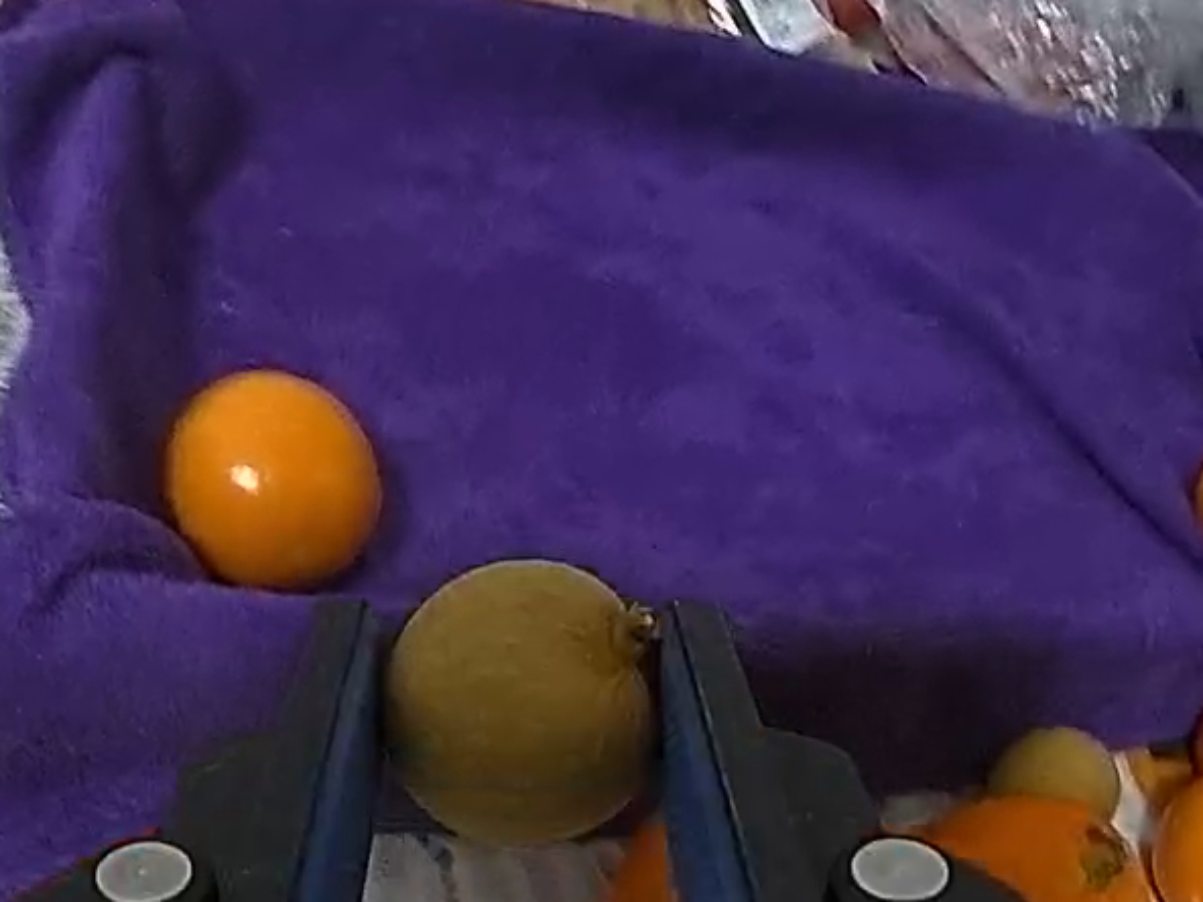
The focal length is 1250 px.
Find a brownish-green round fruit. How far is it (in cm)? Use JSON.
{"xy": [521, 701], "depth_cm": 11.1}
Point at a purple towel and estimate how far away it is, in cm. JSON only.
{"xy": [659, 291], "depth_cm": 29.6}
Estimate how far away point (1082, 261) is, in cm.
37.3
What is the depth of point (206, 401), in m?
0.190
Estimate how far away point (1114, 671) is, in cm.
19.8
